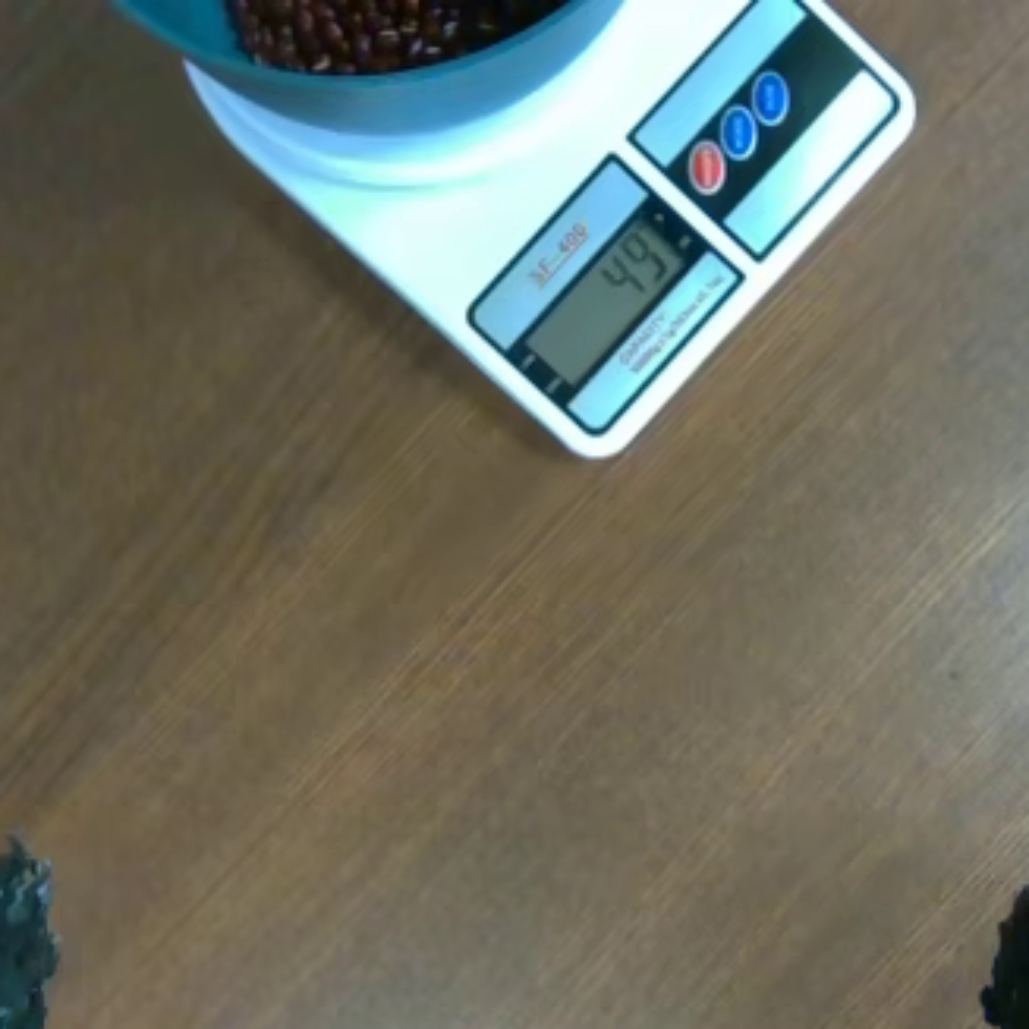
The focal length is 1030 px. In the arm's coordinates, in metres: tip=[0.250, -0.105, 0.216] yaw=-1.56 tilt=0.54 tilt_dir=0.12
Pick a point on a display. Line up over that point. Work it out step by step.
Display: at (634, 278)
Where the gripper would land: (586, 734)
Gap right in the picture ≈ 0.013 m
Gap up in the picture ≈ 0.139 m
Picture right, in the arm's axes = (cos(yaw), sin(yaw)) = (cos(-1.56), sin(-1.56)) = (0.011, -1.000)
Picture up, in the arm's axes = (-sin(yaw), cos(yaw)) = (1.000, 0.011)
Move = gap right × picture right + gap up × picture up = 0.013 × (0.011, -1.000) + 0.139 × (1.000, 0.011) = (0.139, -0.011) m
Target = tip + move = (0.250, -0.105) + (0.139, -0.011) = (0.389, -0.116) m
Distance to move = √(0.139² + (-0.011)²) = 0.139 m
Lined up to begin with (within 0.02 m)? 0.139 ≥ 0.02, so no
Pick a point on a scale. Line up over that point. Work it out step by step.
Scale: at (583, 224)
Where the gripper would land: (586, 734)
Gap right in the picture ≈ -0.001 m
Gap up in the picture ≈ 0.154 m
Picture right, in the arm's axes = (cos(yaw), sin(yaw)) = (cos(-1.56), sin(-1.56)) = (0.011, -1.000)
Picture up, in the arm's axes = (-sin(yaw), cos(yaw)) = (1.000, 0.011)
Move = gap right × picture right + gap up × picture up = -0.001 × (0.011, -1.000) + 0.154 × (1.000, 0.011) = (0.154, 0.003) m
Target = tip + move = (0.250, -0.105) + (0.154, 0.003) = (0.404, -0.102) m
Distance to move = √(0.154² + 0.003²) = 0.154 m
Lined up to begin with (within 0.02 m)? 0.154 ≥ 0.02, so no
